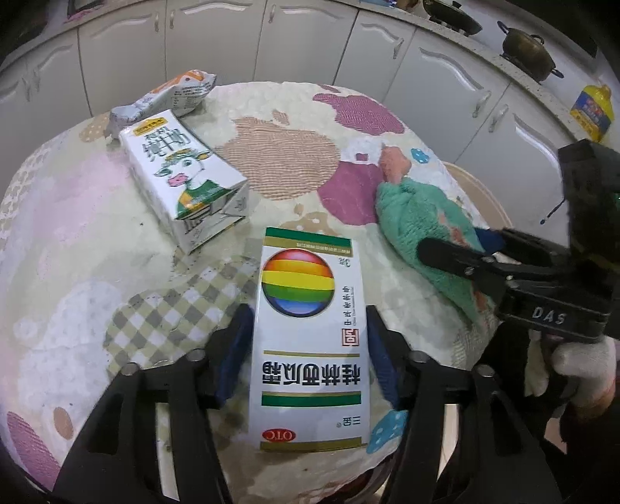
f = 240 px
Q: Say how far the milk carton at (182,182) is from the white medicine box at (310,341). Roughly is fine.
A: about 4 inches
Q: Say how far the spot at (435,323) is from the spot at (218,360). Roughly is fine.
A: about 6 inches
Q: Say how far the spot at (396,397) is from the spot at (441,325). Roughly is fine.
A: about 4 inches
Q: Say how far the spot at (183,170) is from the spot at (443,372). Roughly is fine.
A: about 6 inches
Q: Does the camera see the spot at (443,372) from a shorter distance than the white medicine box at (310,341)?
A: yes
